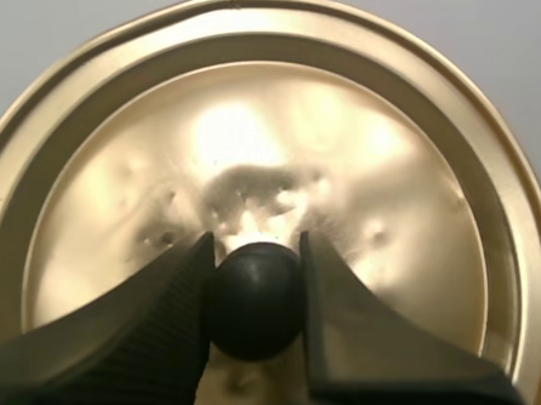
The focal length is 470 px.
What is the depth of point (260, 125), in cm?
14.2
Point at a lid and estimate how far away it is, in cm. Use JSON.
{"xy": [246, 119], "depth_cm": 14.2}
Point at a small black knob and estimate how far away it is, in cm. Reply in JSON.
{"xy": [255, 292], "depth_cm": 11.3}
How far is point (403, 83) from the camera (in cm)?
14.2
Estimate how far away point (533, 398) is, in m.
0.124
